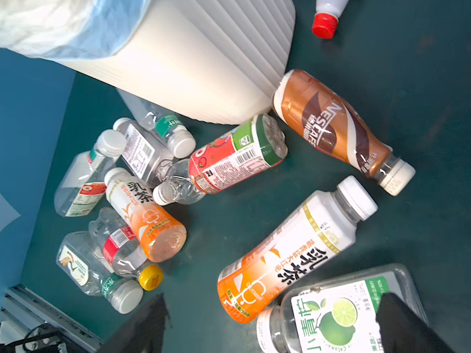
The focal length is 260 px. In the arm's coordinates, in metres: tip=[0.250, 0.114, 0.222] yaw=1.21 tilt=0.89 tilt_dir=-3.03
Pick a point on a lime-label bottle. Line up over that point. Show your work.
Lime-label bottle: pixel (336, 319)
Spot straight below the gripper: (364, 266)
Error right in the image ≈ -0.022 m
Error up in the image ≈ -0.040 m
Image right, in the arm's axes = (cos(yaw), sin(yaw)) = (cos(1.21), sin(1.21)) = (0.353, 0.936)
Image up, in the arm's axes = (-sin(yaw), cos(yaw)) = (-0.936, 0.353)
Move = error right × image right + error up × image up = -0.022 × (0.353, 0.936) + (-0.040) × (-0.936, 0.353) = (0.030, -0.035) m
New position = tip + move = (0.250, 0.114) + (0.030, -0.035) = (0.280, 0.079) m
Length of the move = √(0.030² + (-0.035)²) = 0.046 m
Lined up to begin with (within 0.02 m)? 0.046 ≥ 0.02, so no
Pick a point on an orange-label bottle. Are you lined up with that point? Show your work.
Orange-label bottle: pixel (284, 255)
Spot straight below the gripper: (364, 266)
Error right in the image ≈ -0.066 m
Error up in the image ≈ 0.011 m
Image right, in the arm's axes = (cos(yaw), sin(yaw)) = (cos(1.21), sin(1.21)) = (0.353, 0.936)
Image up, in the arm's axes = (-sin(yaw), cos(yaw)) = (-0.936, 0.353)
Move = error right × image right + error up × image up = -0.066 × (0.353, 0.936) + 0.011 × (-0.936, 0.353) = (-0.034, -0.058) m
New position = tip + move = (0.250, 0.114) + (-0.034, -0.058) = (0.216, 0.056) m
Length of the move = √((-0.034)² + (-0.058)²) = 0.067 m
Lined up (within 0.02 m)? 0.067 ≥ 0.02, so no
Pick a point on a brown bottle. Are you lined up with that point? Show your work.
Brown bottle: pixel (336, 129)
Spot straight below the gripper: (364, 266)
Error right in the image ≈ -0.003 m
Error up in the image ≈ 0.125 m
Image right, in the arm's axes = (cos(yaw), sin(yaw)) = (cos(1.21), sin(1.21)) = (0.353, 0.936)
Image up, in the arm's axes = (-sin(yaw), cos(yaw)) = (-0.936, 0.353)
Move = error right × image right + error up × image up = -0.003 × (0.353, 0.936) + 0.125 × (-0.936, 0.353) = (-0.118, 0.041) m
New position = tip + move = (0.250, 0.114) + (-0.118, 0.041) = (0.132, 0.155) m
Length of the move = √((-0.118)² + 0.041²) = 0.125 m
Lined up (within 0.02 m)? 0.125 ≥ 0.02, so no
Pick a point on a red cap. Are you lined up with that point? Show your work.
Red cap: pixel (325, 26)
Spot straight below the gripper: (364, 266)
Error right in the image ≈ -0.011 m
Error up in the image ≈ 0.265 m
Image right, in the arm's axes = (cos(yaw), sin(yaw)) = (cos(1.21), sin(1.21)) = (0.353, 0.936)
Image up, in the arm's axes = (-sin(yaw), cos(yaw)) = (-0.936, 0.353)
Move = error right × image right + error up × image up = -0.011 × (0.353, 0.936) + 0.265 × (-0.936, 0.353) = (-0.252, 0.083) m
New position = tip + move = (0.250, 0.114) + (-0.252, 0.083) = (-0.002, 0.197) m
Length of the move = √((-0.252)² + 0.083²) = 0.265 m
Lined up (within 0.02 m)? 0.265 ≥ 0.02, so no
